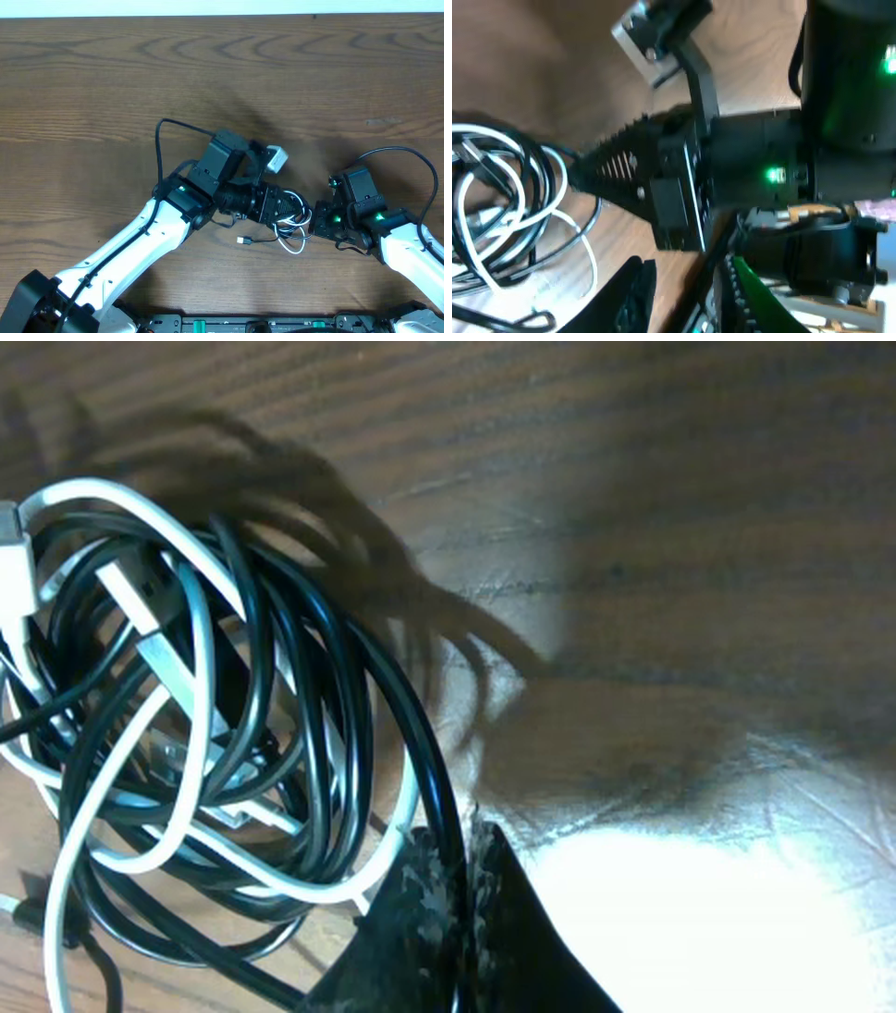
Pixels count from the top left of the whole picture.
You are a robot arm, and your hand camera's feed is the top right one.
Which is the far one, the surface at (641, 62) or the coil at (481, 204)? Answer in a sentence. Out of the surface at (641, 62) and the coil at (481, 204), the one further from the camera is the coil at (481, 204).
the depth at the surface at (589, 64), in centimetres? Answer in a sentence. From where the picture was taken, the surface at (589, 64) is about 25.5 cm away.
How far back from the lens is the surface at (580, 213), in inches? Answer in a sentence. From the viewpoint of this photo, the surface at (580, 213) is 9.4 in away.
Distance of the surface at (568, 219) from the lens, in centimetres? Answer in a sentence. The distance between the lens and the surface at (568, 219) is 22.8 cm.
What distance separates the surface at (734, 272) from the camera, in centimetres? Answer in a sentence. The surface at (734, 272) sits 8.0 cm from the camera.
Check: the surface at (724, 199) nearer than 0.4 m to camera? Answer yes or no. Yes.
